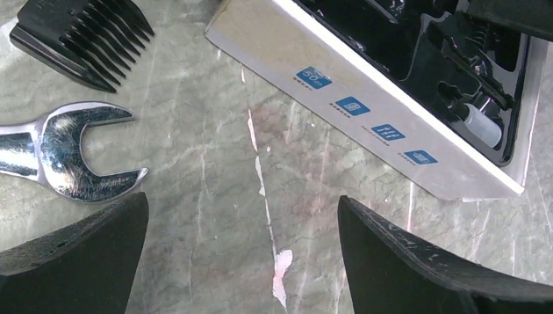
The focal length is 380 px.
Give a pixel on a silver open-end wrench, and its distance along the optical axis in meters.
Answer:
[17, 146], 0.156 meters

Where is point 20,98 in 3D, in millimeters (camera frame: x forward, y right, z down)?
(163, -115, -26)

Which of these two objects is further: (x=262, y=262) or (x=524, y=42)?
(x=524, y=42)

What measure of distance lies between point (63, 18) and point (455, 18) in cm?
22.7

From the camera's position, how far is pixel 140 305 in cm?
17.7

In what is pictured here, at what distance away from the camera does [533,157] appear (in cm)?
36.4

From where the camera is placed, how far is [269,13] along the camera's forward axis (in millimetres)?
173

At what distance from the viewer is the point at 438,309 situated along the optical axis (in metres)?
0.07

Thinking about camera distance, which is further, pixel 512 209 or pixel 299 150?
pixel 512 209

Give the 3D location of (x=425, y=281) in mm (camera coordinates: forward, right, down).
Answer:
(74, 29, 24)

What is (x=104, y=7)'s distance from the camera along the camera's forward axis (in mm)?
180

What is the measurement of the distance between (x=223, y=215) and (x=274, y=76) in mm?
85

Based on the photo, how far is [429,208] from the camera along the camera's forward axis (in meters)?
0.28

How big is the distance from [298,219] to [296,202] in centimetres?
1.0

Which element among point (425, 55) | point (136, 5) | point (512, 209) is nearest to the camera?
point (136, 5)

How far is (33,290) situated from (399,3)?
0.784 ft

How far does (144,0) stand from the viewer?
19.8 cm

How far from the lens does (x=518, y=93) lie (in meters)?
0.26
